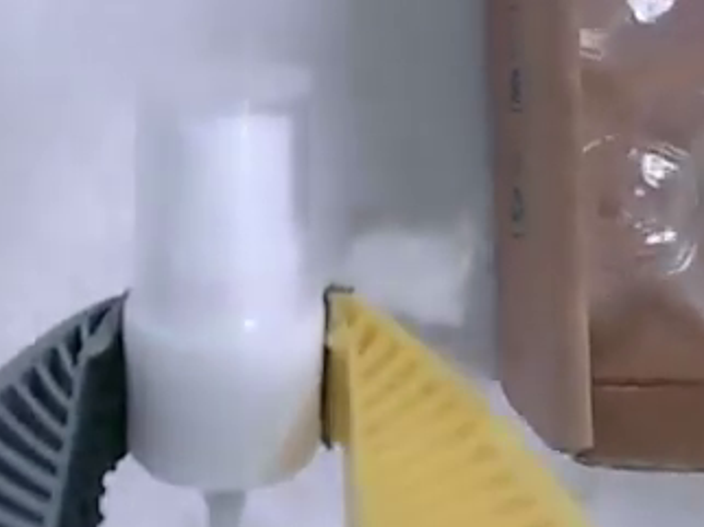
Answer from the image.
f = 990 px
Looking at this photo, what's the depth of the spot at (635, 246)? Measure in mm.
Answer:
Around 207 mm.
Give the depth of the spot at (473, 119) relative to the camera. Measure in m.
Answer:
The camera is 0.204 m from the spot at (473, 119).
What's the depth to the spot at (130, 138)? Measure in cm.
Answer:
The spot at (130, 138) sits about 19.7 cm away.
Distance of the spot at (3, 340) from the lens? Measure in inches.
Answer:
Roughly 7.9 in.
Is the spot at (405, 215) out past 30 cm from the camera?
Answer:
Nope.
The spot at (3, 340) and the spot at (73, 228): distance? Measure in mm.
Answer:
About 27 mm, straight-line.
